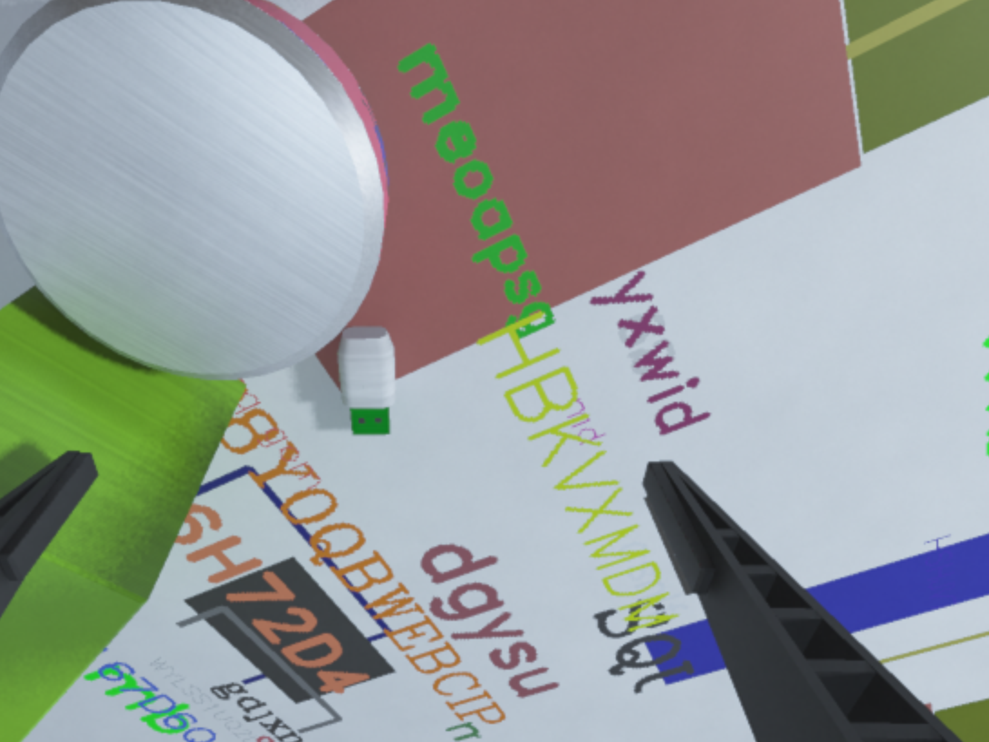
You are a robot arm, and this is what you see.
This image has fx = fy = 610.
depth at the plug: 17.8 cm
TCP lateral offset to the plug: 0.6 cm to the left
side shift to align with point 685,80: 7.3 cm to the right
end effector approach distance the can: 3.5 cm
